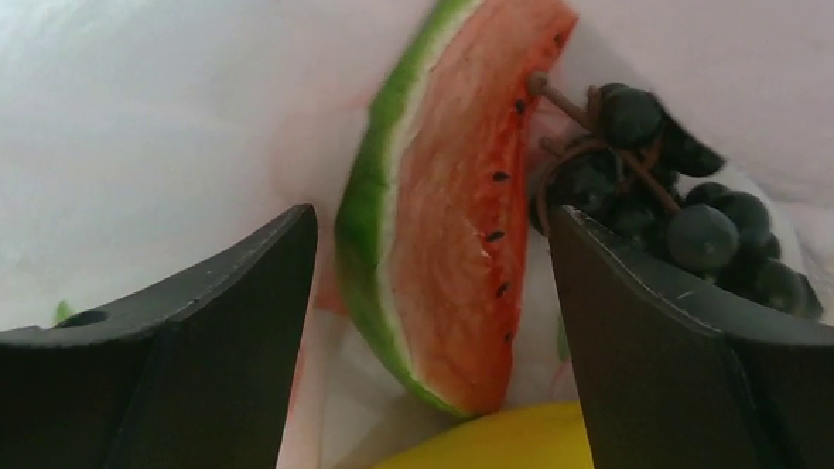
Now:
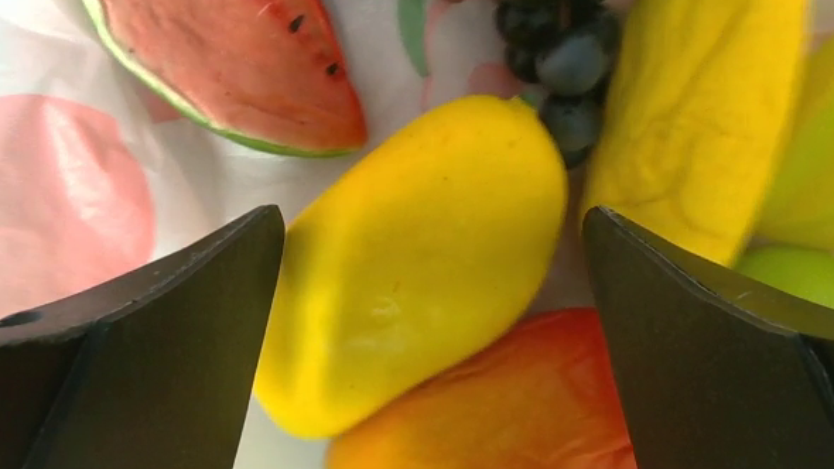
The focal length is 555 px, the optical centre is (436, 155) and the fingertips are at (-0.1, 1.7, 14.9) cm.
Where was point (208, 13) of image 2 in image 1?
[450, 263]
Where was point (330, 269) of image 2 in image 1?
out of view
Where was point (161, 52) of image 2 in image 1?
[413, 297]
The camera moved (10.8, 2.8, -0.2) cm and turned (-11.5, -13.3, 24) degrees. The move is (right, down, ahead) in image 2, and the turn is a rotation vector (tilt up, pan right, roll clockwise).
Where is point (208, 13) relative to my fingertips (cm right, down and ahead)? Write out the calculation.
Same point in image 1: (450, 263)
Lens distortion: small
Without the rotation = (450, 263) rotated by (11.5, 13.3, -24) degrees = (598, 112)
Disparity in x = 598 - 208 = 390 px
Pixels from centre = 598 - 436 = 162 px
Depth = (focal length * move right - pixels from centre * move ahead) / disparity = (555 * 10.8 - 162 * (-0.2)) / 390 = (5994 - (-32.4)) / 390 = 6026.4 / 390 = 15.5 cm
Right of the camera = (x - centre x) * depth / focal length = (208 - 436) * 15.5 / 555 = -6.4 cm
Down from the camera = (y - centre y) * depth / focal length = (13 - 155) * 15.5 / 555 = -4.0 cm
Offset = (right, down, depth) - fingertips = (-6.4, -4.0, 15.5) - (-0.1, 1.7, 14.9) = (-6.3, -5.7, 0.6) cm
Between the fingers? no
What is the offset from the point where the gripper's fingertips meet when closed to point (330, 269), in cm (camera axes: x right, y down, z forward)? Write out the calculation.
Same point in image 1: out of view, so can't triangulate
Estimated depth ≈ 13.4 cm
Right of the camera = (x - centre x) * depth / focal length = (330 - 436) * 13.4 / 555 = -2.6 cm
Down from the camera = (y - centre y) * depth / focal length = (269 - 155) * 13.4 / 555 = 2.8 cm
Offset = (right, down, depth) - fingertips = (-2.6, 2.8, 13.4) - (-0.1, 1.7, 14.9) = (-2.5, 1.1, -1.5) cm
Between the fingers? maybe
